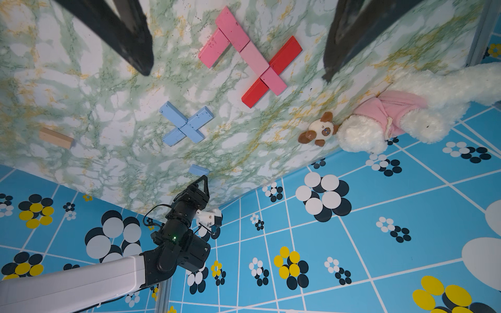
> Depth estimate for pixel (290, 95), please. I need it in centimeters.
Roughly 42.9 centimetres.
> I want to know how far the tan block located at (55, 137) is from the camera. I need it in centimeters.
Roughly 43.3 centimetres.
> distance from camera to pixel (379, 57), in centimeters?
Roughly 38.2 centimetres.
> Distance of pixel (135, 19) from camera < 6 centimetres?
No.
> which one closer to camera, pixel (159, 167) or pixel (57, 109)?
Pixel (57, 109).
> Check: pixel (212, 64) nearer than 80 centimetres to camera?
Yes.
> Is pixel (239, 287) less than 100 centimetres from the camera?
Yes.
